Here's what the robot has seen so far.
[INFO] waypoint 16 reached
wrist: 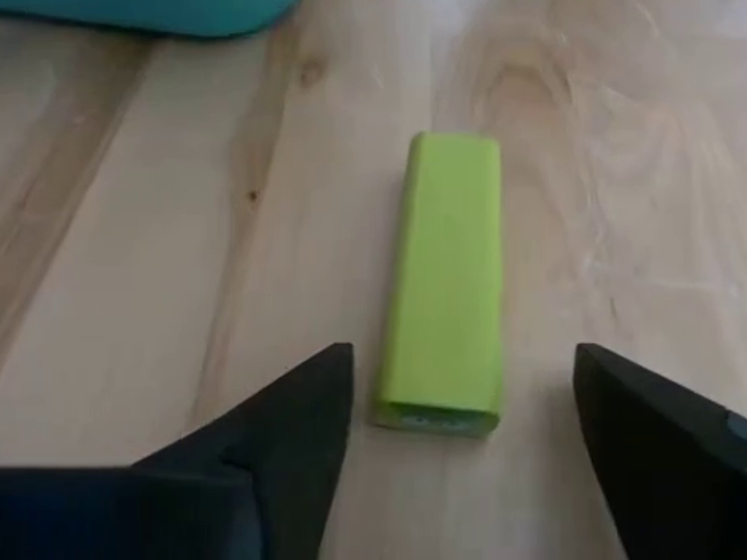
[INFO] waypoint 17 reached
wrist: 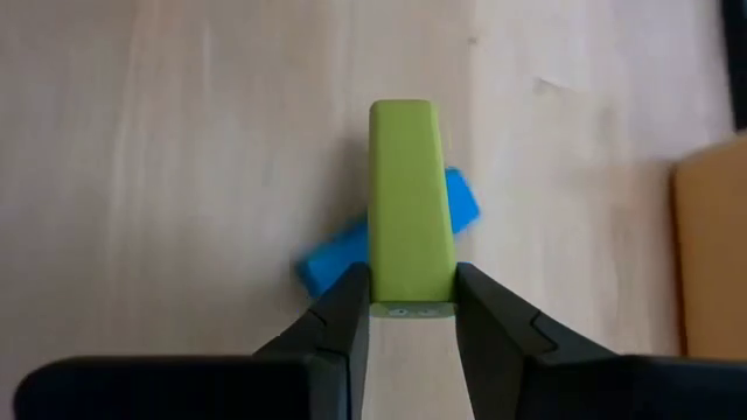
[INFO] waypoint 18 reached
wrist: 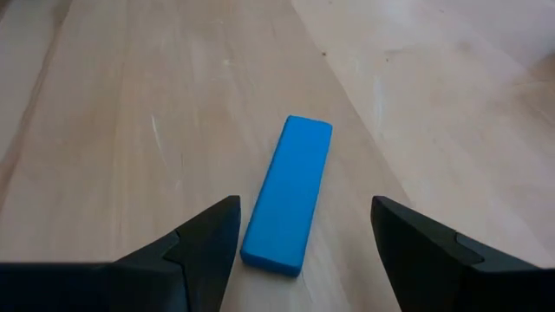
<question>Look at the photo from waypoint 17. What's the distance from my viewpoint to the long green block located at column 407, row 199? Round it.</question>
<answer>about 11 centimetres</answer>
